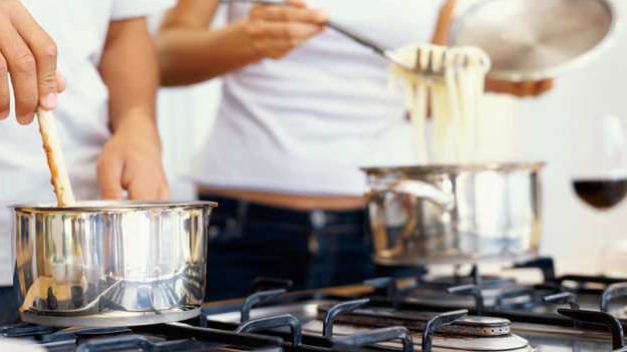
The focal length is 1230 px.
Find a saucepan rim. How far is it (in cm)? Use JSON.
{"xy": [116, 206], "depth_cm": 122.1}
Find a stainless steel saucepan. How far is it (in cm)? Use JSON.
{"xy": [110, 263], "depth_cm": 111.5}
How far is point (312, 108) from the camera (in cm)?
178.0
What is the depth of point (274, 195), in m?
1.767
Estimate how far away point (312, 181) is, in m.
1.752
